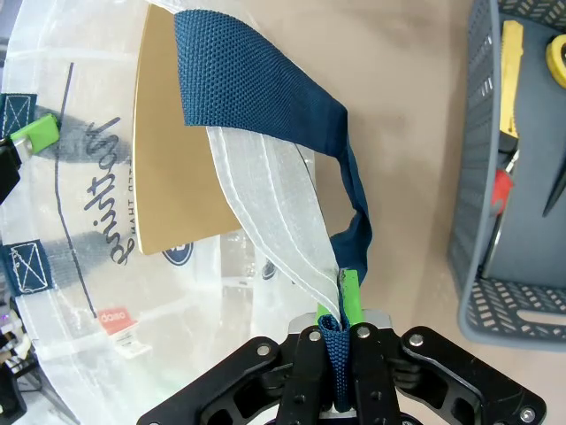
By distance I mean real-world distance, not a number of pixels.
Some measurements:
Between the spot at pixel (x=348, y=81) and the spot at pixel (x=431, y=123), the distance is 9.7 centimetres.
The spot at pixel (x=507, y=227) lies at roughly 26.5 centimetres from the camera.
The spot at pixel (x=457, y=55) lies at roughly 26.6 centimetres from the camera.
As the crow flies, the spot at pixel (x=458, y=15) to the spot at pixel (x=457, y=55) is 5.1 centimetres.
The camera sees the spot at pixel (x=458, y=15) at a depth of 25.6 centimetres.
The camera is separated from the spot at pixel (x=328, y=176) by 31.9 centimetres.
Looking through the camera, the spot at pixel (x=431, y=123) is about 28.6 centimetres away.
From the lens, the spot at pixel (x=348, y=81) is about 31.2 centimetres away.
